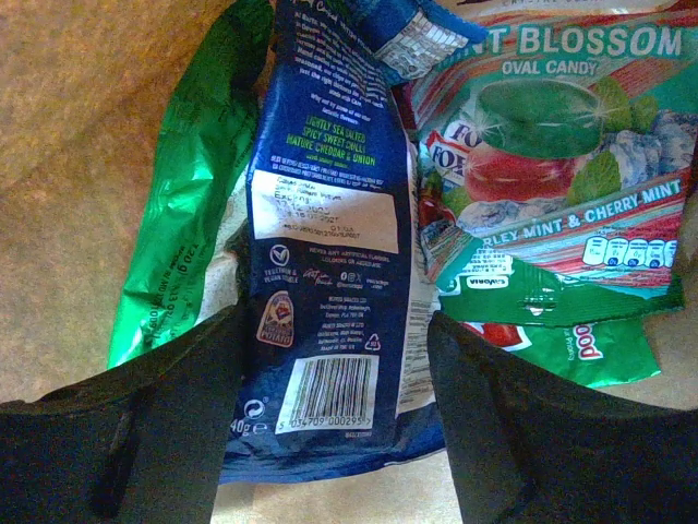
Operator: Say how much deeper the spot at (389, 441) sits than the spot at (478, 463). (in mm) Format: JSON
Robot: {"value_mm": 64}
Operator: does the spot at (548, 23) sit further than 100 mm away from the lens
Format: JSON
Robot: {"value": true}
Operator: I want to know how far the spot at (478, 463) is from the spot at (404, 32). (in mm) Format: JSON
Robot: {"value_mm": 147}
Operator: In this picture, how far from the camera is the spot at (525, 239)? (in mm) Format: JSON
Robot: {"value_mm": 182}
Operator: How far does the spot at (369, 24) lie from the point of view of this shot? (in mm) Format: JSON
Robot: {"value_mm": 159}
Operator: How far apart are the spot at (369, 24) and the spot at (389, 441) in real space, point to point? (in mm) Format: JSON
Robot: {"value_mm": 156}
